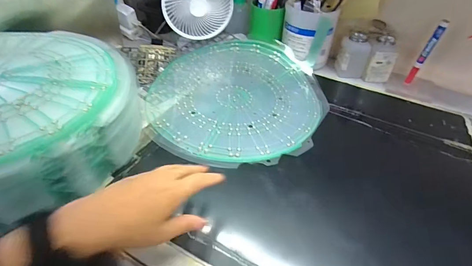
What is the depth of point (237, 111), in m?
0.556
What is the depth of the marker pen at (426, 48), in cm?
59.2
